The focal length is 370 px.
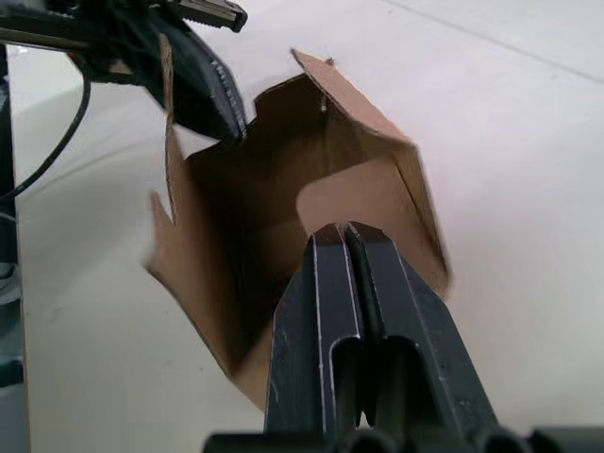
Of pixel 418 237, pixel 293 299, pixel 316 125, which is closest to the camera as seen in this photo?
pixel 293 299

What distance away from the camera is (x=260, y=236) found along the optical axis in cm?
16.8

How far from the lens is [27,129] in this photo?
0.31 metres

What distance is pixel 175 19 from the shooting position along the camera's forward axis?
0.15 m

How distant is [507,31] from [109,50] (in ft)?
0.84

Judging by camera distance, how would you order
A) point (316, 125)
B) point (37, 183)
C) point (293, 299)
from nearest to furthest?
point (293, 299)
point (316, 125)
point (37, 183)

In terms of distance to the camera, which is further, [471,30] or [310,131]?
[471,30]

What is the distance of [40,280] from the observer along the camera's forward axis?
0.703 feet

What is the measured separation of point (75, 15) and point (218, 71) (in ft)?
0.18

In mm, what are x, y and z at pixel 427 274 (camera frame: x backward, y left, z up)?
(-104, -35, -14)

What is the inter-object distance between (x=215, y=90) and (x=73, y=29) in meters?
0.06

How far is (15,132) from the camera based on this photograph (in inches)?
12.10

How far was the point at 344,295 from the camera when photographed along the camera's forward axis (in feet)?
0.21

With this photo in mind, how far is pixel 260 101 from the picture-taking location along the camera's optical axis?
14.2cm

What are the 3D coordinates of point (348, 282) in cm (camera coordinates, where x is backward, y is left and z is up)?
(-6.7, -0.8, -1.0)

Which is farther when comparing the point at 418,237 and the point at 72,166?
the point at 72,166

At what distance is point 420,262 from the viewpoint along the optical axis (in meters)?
0.10

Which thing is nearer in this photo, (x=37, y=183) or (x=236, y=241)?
(x=236, y=241)

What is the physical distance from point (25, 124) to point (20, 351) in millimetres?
210

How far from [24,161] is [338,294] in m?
0.31

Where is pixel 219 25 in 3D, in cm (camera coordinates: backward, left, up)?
(-18.4, 4.1, 9.9)

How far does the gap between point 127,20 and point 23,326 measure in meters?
0.17

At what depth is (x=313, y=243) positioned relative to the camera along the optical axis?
0.08 meters
